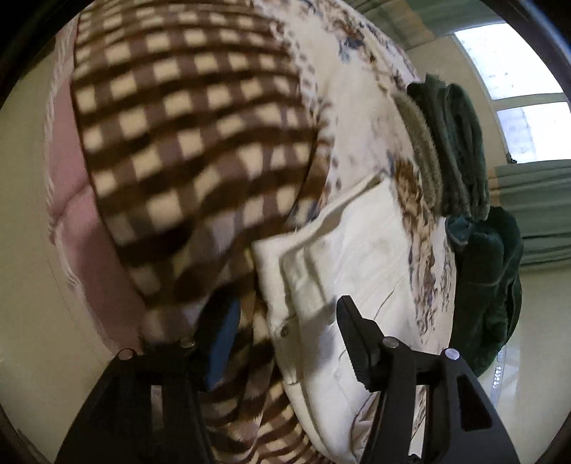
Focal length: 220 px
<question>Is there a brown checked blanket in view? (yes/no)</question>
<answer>Yes</answer>
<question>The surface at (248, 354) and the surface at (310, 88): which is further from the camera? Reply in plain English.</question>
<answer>The surface at (310, 88) sits farther back.</answer>
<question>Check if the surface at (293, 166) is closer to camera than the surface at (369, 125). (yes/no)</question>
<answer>Yes</answer>
